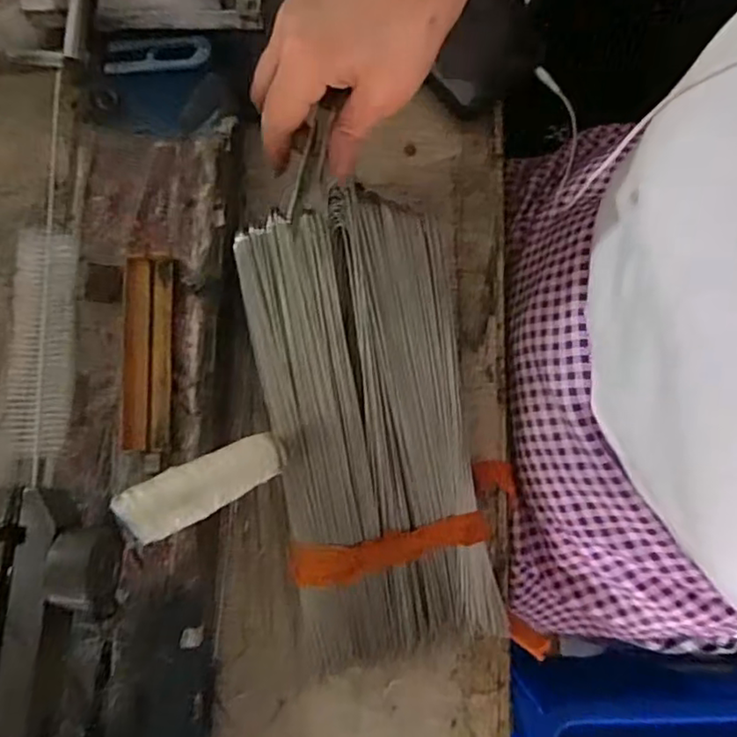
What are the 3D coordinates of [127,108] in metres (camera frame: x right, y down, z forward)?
(-0.157, -0.170, 0.407)

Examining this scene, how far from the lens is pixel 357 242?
0.372m

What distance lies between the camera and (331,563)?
351 mm

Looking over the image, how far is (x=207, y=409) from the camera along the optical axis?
374 millimetres

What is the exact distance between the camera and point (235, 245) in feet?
1.275

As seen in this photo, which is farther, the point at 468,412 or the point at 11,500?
the point at 468,412

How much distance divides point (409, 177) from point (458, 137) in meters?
0.046

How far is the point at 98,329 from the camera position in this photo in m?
0.379

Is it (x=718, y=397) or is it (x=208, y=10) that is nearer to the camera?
(x=718, y=397)

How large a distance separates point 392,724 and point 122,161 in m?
0.390

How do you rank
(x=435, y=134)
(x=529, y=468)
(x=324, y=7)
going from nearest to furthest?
(x=324, y=7)
(x=529, y=468)
(x=435, y=134)

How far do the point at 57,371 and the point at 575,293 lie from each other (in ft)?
1.021

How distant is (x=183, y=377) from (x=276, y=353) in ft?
0.192

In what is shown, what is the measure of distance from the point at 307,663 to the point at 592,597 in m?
0.185

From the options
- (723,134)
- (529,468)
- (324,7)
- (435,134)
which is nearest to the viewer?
(723,134)

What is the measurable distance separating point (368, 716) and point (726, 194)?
340 millimetres

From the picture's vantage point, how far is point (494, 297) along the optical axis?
0.426m

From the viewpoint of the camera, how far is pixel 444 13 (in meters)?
0.281

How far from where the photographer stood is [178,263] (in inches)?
15.10

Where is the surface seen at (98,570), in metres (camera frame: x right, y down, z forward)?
(-0.111, 0.083, 0.255)

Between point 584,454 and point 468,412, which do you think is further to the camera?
point 468,412

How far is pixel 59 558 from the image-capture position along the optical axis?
0.252 meters

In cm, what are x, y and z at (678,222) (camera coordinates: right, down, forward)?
(11.9, -5.6, 23.9)
